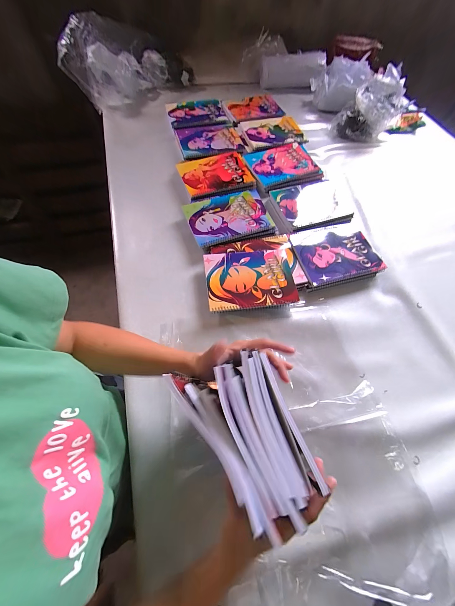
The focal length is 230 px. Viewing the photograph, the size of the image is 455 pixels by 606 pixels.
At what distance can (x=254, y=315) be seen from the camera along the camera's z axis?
49.9 cm

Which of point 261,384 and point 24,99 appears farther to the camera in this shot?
point 24,99

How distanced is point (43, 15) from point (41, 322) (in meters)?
1.293

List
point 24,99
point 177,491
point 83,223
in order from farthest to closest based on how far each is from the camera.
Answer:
point 83,223 > point 24,99 > point 177,491

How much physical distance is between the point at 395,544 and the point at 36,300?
589 millimetres

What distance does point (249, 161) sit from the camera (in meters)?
0.707

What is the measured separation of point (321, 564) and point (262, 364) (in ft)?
1.066

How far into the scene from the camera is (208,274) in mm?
522

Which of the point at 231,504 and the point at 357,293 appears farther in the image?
the point at 357,293

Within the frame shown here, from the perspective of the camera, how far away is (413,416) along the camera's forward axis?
43.5 cm

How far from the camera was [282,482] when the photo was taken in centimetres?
22.6

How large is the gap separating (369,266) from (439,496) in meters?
0.440

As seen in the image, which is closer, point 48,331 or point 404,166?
point 48,331

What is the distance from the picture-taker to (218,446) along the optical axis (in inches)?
9.26

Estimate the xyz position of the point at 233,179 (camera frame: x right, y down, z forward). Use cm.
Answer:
(1.6, -35.5, 66.7)

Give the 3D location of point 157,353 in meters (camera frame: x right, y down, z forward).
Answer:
(-0.102, 0.074, 0.342)

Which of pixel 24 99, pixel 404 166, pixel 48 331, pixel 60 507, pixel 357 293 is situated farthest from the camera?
pixel 24 99

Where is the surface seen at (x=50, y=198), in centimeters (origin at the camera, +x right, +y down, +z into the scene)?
(-96.8, -57.1, 127.0)

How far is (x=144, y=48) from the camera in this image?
2.650 feet

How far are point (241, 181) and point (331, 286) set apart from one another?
0.389m

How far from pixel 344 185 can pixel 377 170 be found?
0.228 meters

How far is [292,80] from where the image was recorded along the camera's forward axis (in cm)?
92.9

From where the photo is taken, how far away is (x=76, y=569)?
0.174 meters
